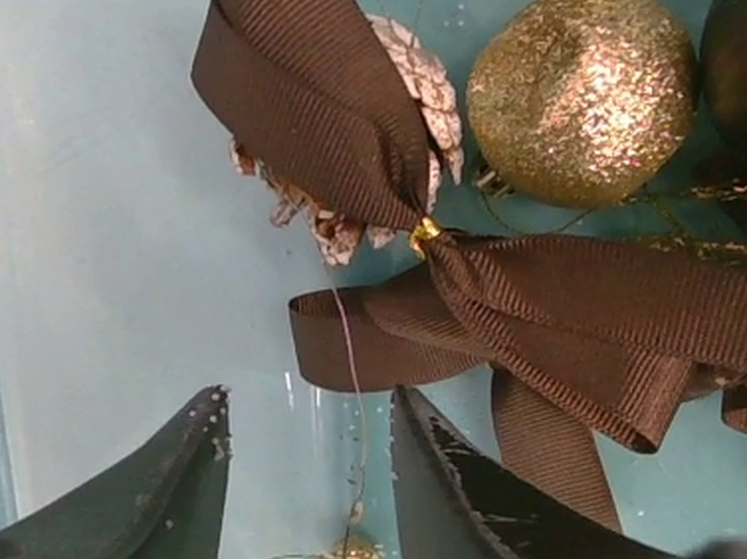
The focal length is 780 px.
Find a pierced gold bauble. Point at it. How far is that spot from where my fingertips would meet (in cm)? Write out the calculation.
Where the fingertips would meet: pixel (308, 403), depth ≈ 14.9 cm
Pierced gold bauble: pixel (581, 92), depth ≈ 12.0 cm
Forward = object depth - fingertip depth = 12.0 - 14.9 = -2.9 cm
Right of the fingertips ≈ 4.3 cm
Down from the fingertips ≈ -5.2 cm
Straight-line distance = sqrt(forward^2 + right^2 + down^2) = sqrt((-2.9)^2 + 4.3^2 + (-5.2)^2) = 7.3 cm
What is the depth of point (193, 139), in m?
0.192
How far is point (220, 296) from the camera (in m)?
0.202
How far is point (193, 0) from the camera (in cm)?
18.2
